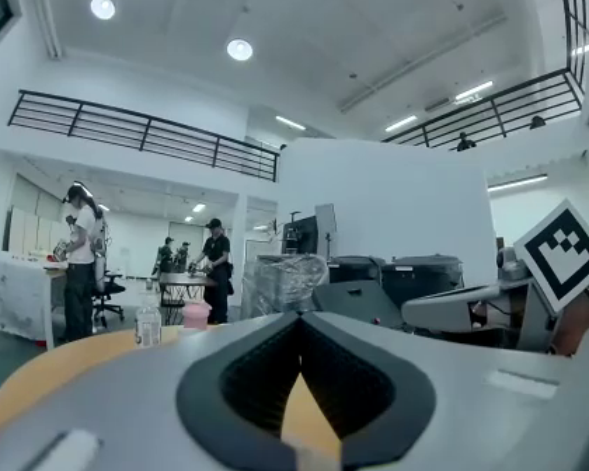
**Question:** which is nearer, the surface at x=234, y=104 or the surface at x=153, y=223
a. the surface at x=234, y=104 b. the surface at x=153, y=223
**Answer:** a.

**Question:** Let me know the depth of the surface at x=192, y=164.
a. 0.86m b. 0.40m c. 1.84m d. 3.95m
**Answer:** d.

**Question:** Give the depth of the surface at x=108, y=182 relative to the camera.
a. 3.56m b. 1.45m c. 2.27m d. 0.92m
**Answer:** a.

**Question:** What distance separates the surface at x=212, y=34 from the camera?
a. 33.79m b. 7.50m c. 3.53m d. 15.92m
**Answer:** c.

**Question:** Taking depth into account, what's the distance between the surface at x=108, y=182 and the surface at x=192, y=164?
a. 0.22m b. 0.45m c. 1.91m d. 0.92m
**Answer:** c.

